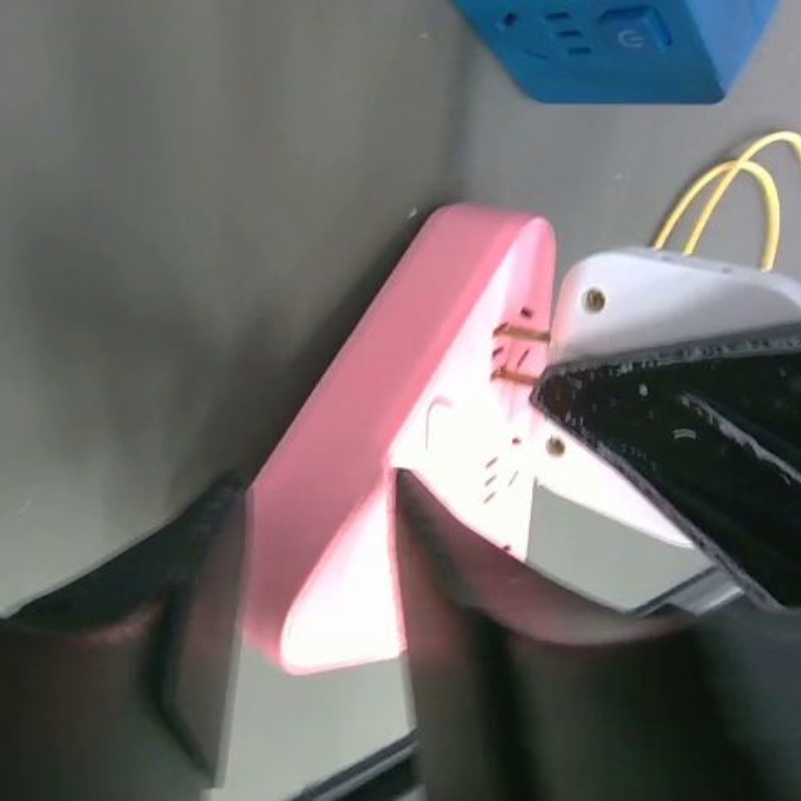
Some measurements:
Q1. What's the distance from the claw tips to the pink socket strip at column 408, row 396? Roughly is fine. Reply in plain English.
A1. The pink socket strip at column 408, row 396 lies roughly 31 mm from the fingertips.

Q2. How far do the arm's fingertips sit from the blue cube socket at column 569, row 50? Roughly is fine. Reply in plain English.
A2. Measured at the fingertips, my distance to the blue cube socket at column 569, row 50 is 126 mm.

